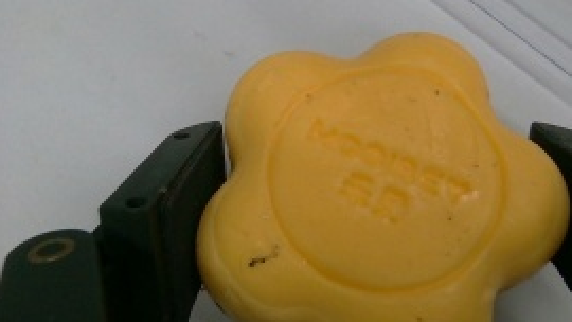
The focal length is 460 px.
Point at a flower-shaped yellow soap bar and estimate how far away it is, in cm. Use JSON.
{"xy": [386, 212], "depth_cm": 7.3}
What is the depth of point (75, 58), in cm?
11.7
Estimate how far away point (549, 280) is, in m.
0.105
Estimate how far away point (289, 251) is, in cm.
7.2
